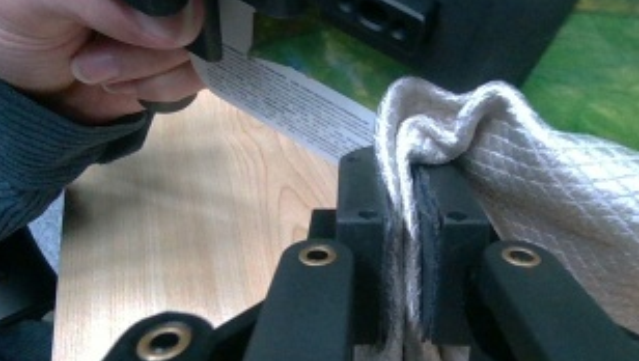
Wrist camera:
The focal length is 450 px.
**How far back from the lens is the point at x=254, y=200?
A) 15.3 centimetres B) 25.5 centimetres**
B

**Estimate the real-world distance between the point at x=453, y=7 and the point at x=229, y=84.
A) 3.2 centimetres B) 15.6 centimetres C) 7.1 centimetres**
C

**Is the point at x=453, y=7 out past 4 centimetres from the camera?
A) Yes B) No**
A

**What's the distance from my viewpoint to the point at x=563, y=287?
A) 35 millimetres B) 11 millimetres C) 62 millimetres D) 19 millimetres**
C

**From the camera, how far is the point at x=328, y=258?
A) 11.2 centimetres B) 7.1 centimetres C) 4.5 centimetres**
B

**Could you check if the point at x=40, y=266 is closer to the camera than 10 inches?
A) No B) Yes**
A

